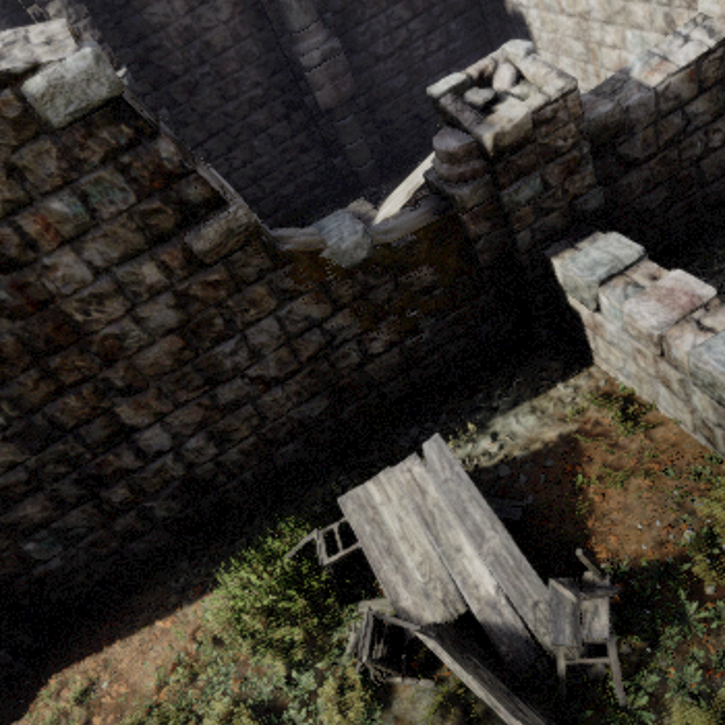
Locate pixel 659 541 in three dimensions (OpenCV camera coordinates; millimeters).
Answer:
(3098, 1863, 6613)

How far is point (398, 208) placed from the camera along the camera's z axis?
14.1m

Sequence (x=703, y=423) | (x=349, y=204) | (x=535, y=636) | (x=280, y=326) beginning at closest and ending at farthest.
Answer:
(x=535, y=636) < (x=703, y=423) < (x=280, y=326) < (x=349, y=204)

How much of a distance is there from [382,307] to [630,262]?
3.14m

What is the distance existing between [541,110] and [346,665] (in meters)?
6.58

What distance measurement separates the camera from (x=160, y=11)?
14.4 m

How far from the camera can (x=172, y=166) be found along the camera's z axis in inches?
276

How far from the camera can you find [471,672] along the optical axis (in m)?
5.84

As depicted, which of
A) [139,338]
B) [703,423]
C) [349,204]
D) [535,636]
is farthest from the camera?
[349,204]

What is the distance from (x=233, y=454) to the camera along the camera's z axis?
29.9 ft

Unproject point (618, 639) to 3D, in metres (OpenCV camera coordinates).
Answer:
(2.40, 2.59, 5.98)

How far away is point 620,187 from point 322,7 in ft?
30.6

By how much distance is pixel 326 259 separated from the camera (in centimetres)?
802

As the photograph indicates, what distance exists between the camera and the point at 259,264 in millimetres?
7846

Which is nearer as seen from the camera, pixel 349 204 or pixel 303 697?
pixel 303 697

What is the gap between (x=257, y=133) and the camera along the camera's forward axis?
16320mm

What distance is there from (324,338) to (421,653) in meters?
3.96

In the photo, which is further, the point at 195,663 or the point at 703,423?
the point at 195,663

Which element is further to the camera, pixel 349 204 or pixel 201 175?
pixel 349 204

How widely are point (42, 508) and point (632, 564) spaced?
697cm

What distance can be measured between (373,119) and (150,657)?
13.4 metres

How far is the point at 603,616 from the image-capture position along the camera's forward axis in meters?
5.74

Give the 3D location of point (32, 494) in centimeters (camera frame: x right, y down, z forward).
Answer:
(-395, 160, 837)
